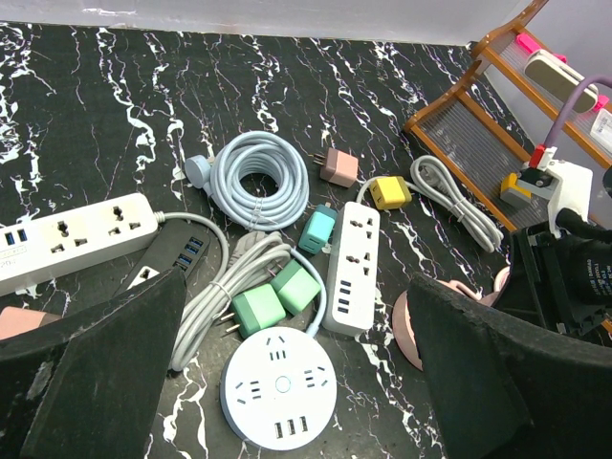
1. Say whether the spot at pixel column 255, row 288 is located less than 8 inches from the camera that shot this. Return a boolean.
false
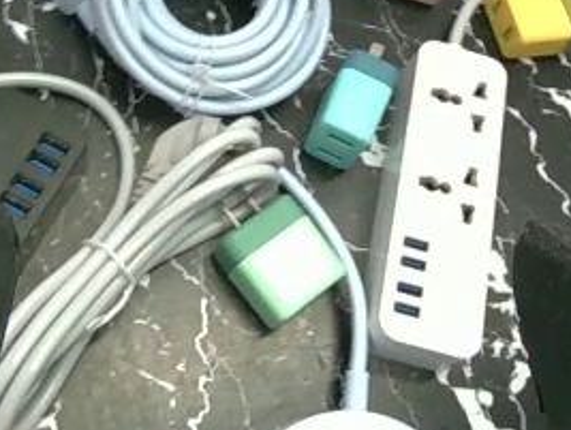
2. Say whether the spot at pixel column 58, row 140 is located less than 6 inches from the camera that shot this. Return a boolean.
false
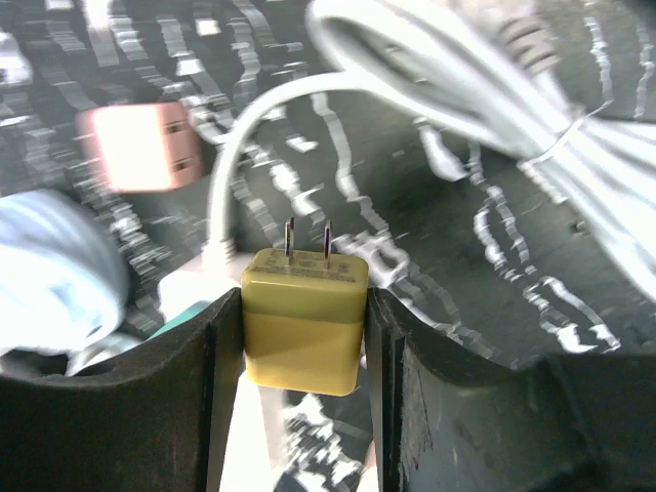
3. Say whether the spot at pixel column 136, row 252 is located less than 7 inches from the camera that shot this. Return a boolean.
false
